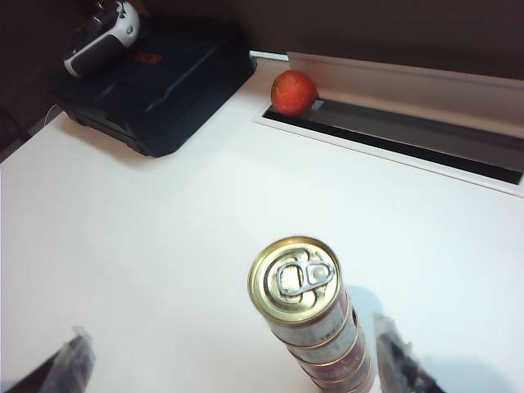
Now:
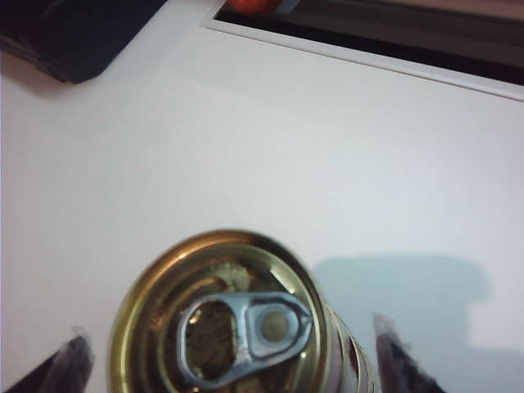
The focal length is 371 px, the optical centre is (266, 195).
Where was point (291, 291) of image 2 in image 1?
[325, 261]
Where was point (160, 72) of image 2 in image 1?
[221, 152]
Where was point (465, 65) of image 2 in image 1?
[440, 159]
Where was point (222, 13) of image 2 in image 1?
[268, 113]
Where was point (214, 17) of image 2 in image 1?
[262, 115]
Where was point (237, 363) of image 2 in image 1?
[303, 286]
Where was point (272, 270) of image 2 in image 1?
[317, 253]
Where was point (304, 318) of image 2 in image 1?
[330, 269]
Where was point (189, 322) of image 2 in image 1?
[282, 271]
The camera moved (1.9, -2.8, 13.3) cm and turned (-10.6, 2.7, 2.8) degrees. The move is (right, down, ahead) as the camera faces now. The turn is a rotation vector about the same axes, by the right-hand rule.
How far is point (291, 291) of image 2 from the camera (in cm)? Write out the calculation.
In image 1: (325, 261)
Lens distortion: small
Corrected for the turn = (325, 261) rotated by (10.6, -2.7, -2.8) degrees = (308, 189)
Shift in y = 189 - 291 = -102 px
Pixels from centre = 189 - 195 = -6 px
Depth = (focal length * move down - pixels from centre * move ahead) / shift = (371 * (-2.8) - (-6) * 13.3) / (-102) = (-1038.8 - (-79.8)) / (-102) = -959 / (-102) = 9.4 cm
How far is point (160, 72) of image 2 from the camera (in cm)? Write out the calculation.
In image 1: (221, 152)
Lens distortion: small
Corrected for the turn = (221, 152) rotated by (10.6, -2.7, -2.8) degrees = (197, 82)
Shift in x = 197 - 160 = 37 px
Pixels from centre = 197 - 266 = -69 px
Depth = (focal length * move right - pixels from centre * move ahead) / shift = (371 * 1.9 - (-69) * 13.3) / 37 = (704.9 - (-917.7)) / 37 = 1622.6 / 37 = 43.9 cm
